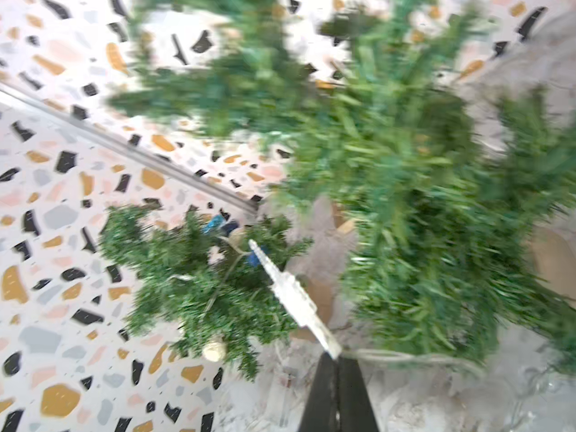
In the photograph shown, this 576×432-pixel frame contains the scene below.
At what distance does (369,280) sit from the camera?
0.685 ft

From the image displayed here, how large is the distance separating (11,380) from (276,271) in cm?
79.0

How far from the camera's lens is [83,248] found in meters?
0.823

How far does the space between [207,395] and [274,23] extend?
0.943 meters

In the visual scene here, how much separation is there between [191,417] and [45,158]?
688 mm

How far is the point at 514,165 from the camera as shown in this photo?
167 millimetres

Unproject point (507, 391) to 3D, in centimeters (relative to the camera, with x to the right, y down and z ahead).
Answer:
(24.6, 18.2, 31.4)

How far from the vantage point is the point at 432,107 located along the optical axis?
0.433 ft

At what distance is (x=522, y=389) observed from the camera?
0.997 feet

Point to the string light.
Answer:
[292,296]

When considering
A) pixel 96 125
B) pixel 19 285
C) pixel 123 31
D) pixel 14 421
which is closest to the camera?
pixel 123 31

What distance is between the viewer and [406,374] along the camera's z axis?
0.421 meters

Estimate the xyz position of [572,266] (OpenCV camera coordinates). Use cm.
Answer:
(28.0, 4.7, 26.0)

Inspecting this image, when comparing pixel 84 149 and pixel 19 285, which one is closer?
pixel 19 285

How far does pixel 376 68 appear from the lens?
0.401ft

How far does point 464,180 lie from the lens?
6.02 inches

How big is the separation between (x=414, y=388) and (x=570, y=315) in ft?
0.939

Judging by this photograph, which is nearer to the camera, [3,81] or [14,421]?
[14,421]
